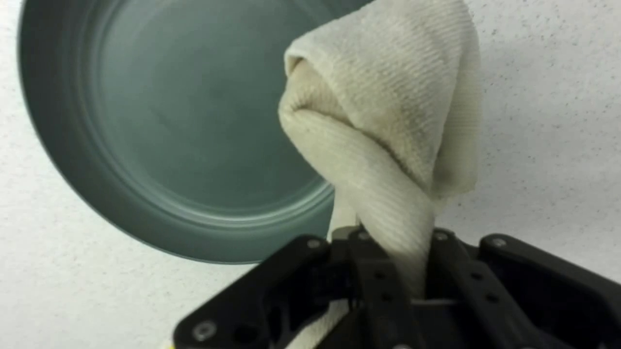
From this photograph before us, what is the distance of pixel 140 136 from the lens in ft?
0.901

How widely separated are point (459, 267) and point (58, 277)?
1.236 feet

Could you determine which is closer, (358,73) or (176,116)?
(358,73)

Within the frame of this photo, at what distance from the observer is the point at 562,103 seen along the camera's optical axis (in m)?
0.265

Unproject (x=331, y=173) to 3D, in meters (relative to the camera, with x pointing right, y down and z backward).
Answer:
(0.008, -0.001, -0.141)

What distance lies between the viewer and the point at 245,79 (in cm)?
25.8

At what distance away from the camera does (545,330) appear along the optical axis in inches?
4.00

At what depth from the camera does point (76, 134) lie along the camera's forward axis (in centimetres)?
26.0

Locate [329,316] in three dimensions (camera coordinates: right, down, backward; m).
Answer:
(0.006, 0.050, -0.126)

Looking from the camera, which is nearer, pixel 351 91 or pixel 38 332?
pixel 351 91

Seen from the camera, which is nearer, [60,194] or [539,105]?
[539,105]

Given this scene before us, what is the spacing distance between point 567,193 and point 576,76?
3.80 inches

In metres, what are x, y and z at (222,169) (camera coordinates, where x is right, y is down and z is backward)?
(-0.072, -0.005, -0.286)

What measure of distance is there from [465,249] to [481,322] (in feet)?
0.140

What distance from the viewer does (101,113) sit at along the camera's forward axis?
0.264m

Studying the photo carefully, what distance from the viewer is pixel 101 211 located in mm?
275

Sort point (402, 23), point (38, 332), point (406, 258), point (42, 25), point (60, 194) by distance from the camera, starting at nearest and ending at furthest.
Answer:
point (406, 258)
point (402, 23)
point (42, 25)
point (60, 194)
point (38, 332)

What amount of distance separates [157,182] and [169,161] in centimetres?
2.1

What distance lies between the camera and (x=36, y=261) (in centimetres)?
33.2

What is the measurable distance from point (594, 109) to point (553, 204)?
81 millimetres

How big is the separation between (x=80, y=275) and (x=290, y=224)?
0.702ft

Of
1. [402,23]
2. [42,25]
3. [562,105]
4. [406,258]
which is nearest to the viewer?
[406,258]

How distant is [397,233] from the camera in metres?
0.128
